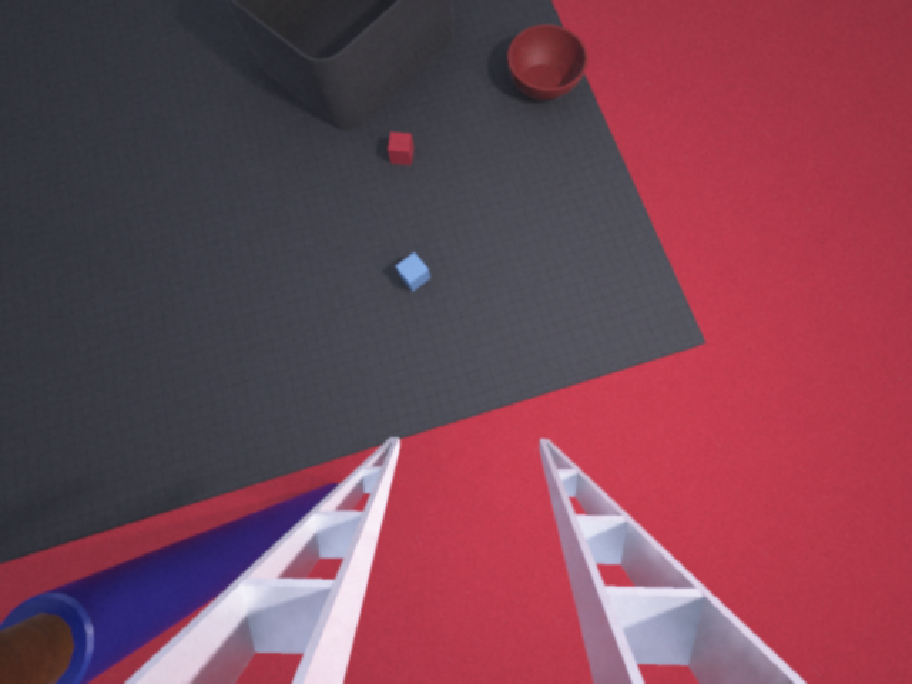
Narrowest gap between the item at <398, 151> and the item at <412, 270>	12.0 cm
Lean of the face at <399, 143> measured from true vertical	89°
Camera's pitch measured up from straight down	13°
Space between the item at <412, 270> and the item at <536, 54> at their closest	22.9 cm
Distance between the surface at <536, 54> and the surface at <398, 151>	21.3 cm
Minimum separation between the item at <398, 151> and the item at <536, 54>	13.2 cm
